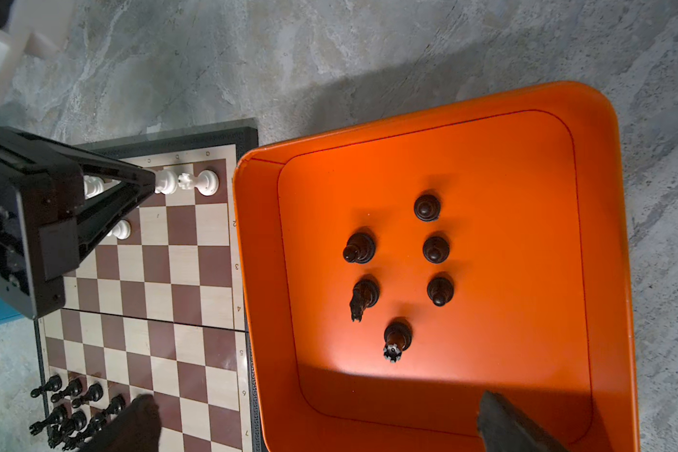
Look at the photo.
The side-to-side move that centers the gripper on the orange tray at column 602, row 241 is thirteen centimetres right.
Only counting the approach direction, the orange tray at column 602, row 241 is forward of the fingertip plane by six centimetres.
